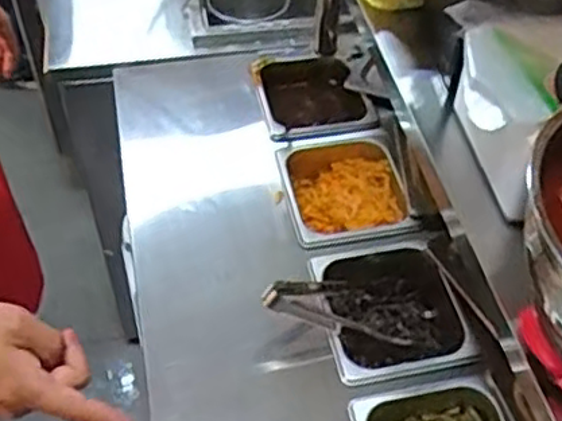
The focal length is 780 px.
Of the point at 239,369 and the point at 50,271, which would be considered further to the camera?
the point at 50,271

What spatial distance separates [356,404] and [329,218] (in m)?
0.284

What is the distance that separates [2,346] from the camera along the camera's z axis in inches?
20.59

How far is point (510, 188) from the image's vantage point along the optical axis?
0.678 metres

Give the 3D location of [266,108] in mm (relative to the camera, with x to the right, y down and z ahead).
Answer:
(-21, -146, 1120)

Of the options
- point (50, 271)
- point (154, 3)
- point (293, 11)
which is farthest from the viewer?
point (50, 271)

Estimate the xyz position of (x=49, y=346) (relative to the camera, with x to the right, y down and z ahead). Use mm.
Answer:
(-162, 95, 553)

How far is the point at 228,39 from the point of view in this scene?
4.002 feet

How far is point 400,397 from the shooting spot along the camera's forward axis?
815 millimetres

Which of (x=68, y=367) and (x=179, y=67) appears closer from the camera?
(x=68, y=367)

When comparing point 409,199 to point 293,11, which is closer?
point 409,199

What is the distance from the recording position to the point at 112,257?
1464 mm

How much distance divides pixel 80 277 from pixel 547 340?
1275 millimetres

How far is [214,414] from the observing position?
0.800 metres

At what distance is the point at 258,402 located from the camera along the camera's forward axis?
0.807 metres

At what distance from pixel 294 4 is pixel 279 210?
45.8 centimetres

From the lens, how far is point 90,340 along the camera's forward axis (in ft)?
5.691

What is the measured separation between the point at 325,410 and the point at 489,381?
0.581 feet

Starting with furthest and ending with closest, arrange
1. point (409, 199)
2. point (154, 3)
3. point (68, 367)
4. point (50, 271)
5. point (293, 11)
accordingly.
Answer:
point (50, 271) > point (154, 3) > point (293, 11) > point (409, 199) > point (68, 367)

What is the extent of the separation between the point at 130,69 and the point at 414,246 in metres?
0.509

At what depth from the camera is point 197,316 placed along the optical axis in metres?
0.900

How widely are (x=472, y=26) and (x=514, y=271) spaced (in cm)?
23.6

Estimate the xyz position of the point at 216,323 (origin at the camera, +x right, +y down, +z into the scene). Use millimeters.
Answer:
(-73, 129, 897)
